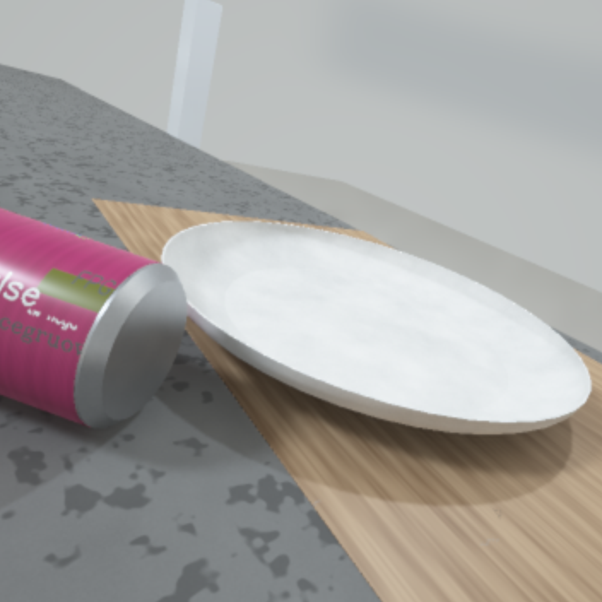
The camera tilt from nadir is 68 deg.
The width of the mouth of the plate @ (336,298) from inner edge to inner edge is 24 cm.
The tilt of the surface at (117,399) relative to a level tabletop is 90 deg.
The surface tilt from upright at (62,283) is 53 deg.
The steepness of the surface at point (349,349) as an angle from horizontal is 0 deg.
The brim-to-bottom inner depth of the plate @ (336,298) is 2 cm.
